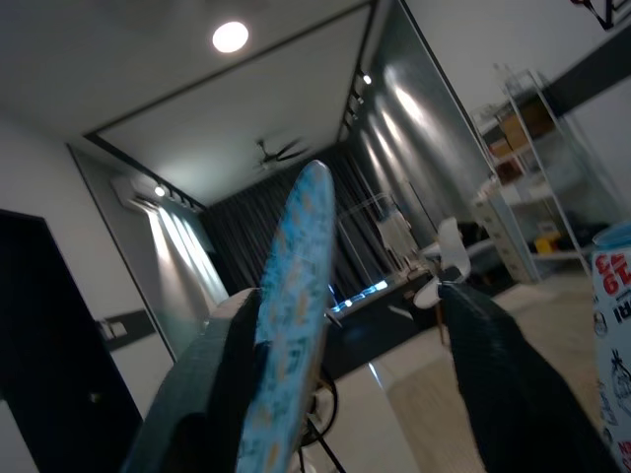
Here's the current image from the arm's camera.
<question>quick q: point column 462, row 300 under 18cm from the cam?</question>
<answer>Yes.</answer>
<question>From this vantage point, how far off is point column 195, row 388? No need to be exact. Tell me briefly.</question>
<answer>About 7cm from the camera.</answer>
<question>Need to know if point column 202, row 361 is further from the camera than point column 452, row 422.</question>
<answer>No.</answer>
